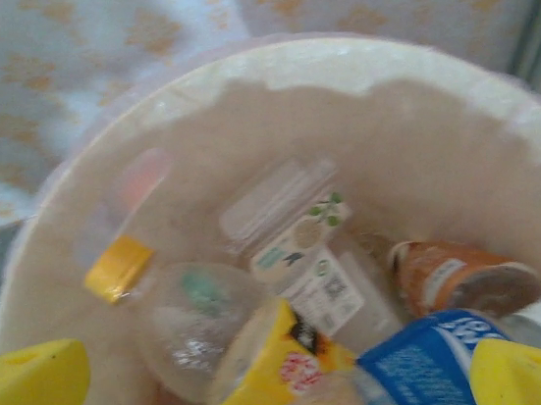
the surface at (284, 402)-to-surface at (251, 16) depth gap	25.8 cm
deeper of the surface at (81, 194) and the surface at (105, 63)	The surface at (105, 63)
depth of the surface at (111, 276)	17.1 cm
